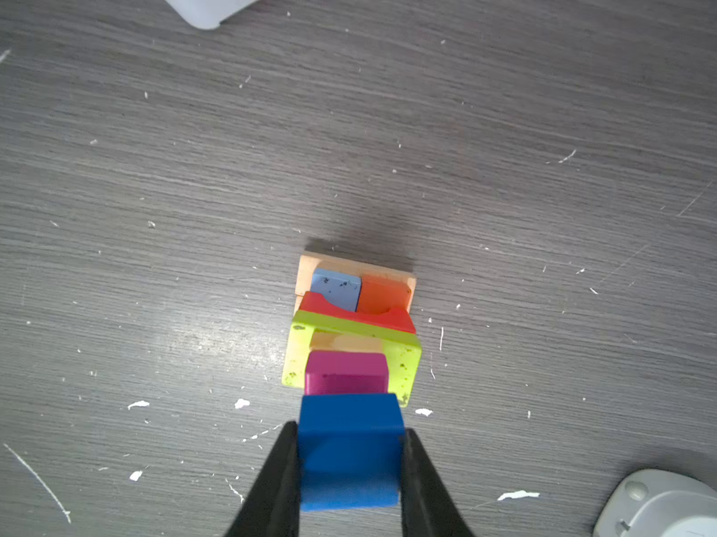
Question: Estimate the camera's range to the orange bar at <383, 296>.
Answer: The depth of the orange bar at <383, 296> is 17.6 cm.

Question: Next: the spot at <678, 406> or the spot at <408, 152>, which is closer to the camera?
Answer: In the depth comparison of the spot at <678, 406> and the spot at <408, 152>, the closer one is the spot at <408, 152>.

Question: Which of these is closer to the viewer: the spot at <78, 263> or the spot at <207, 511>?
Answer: Of the spot at <78, 263> and the spot at <207, 511>, the camera is closer to the spot at <78, 263>.

